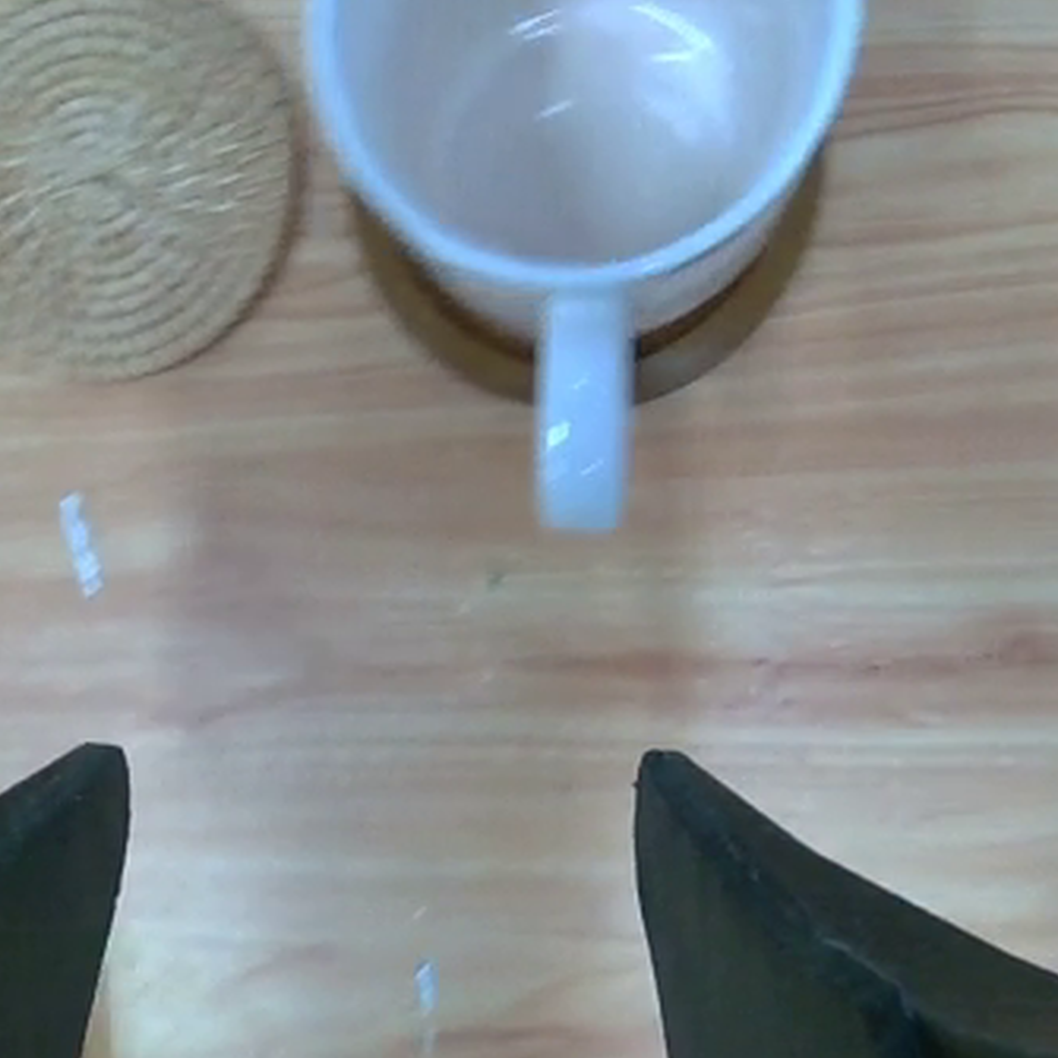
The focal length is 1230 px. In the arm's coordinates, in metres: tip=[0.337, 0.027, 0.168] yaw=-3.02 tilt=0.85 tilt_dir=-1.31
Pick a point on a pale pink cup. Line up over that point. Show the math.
Pale pink cup: pixel (582, 77)
Where the gripper would land: (496, 684)
Error right in the image ≈ 0.019 m
Error up in the image ≈ 0.142 m
Image right, in the arm's axes = (cos(yaw), sin(yaw)) = (cos(-3.02), sin(-3.02)) = (-0.993, -0.121)
Image up, in the arm's axes = (-sin(yaw), cos(yaw)) = (0.121, -0.993)
Move = error right × image right + error up × image up = 0.019 × (-0.993, -0.121) + 0.142 × (0.121, -0.993) = (-0.002, -0.143) m
Target = tip + move = (0.337, 0.027) + (-0.002, -0.143) = (0.335, -0.116) m
Distance to move = √((-0.002)² + (-0.143)²) = 0.143 m
Lined up to begin with (within 0.02 m)? 0.143 ≥ 0.02, so no
